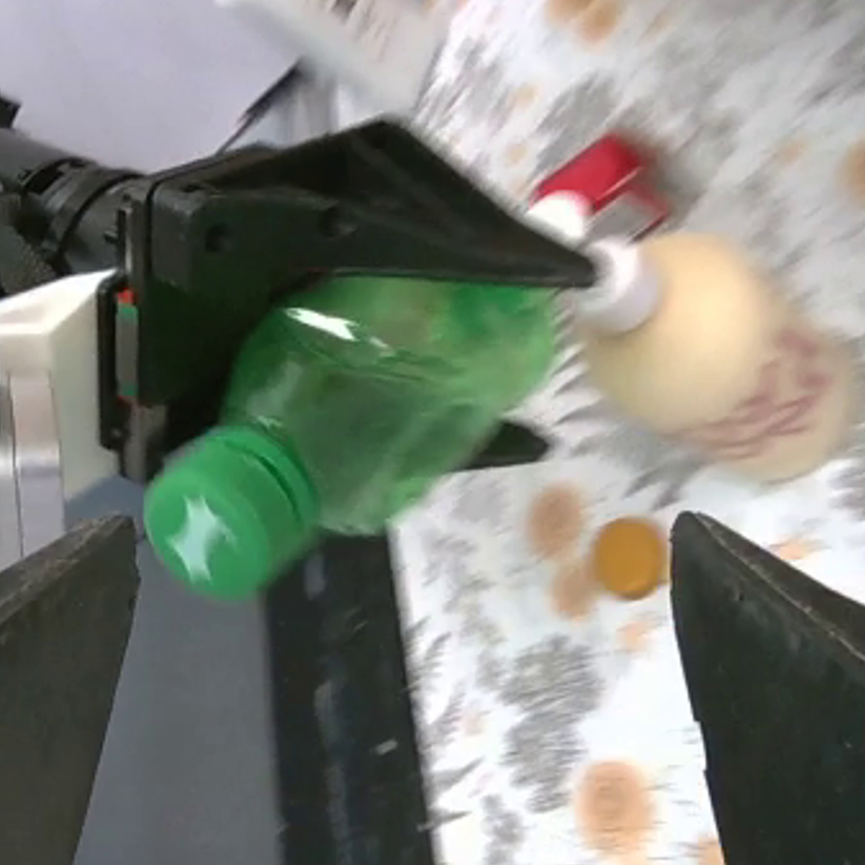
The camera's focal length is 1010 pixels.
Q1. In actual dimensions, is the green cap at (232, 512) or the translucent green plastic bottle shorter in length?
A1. The green cap.

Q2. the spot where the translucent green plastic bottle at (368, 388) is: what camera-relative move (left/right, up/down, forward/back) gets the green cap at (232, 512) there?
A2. 0.025m to the right, 0.024m up and 0.037m forward.

